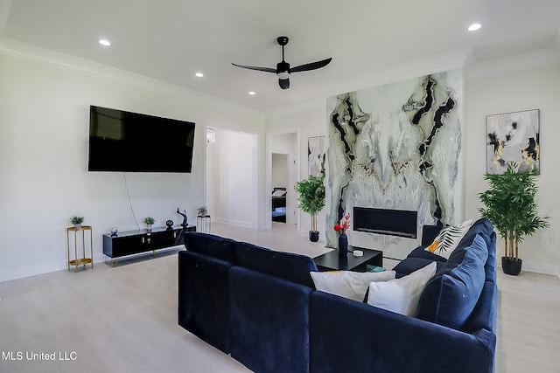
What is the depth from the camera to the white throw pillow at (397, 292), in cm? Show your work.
Edge pixels: (366, 297), (434, 274)
True span parallel to the image plane: about 35.6 cm
Span in the image = sqrt((434 - 366)^2 + (297 - 274)^2) = 72 px
Focal length: about 280 px
Distance from the camera = focal length * true span / span in the image = 280 * 35.6 / 72 = 138.4 cm
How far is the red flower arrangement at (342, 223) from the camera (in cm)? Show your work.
Edge pixels: (335, 230), (350, 215)
True span parallel to the image plane: about 27.8 cm
Span in the image = sqrt((350 - 335)^2 + (230 - 215)^2) = 21 px
Distance from the camera = focal length * true span / span in the image = 280 * 27.8 / 21 = 370.7 cm
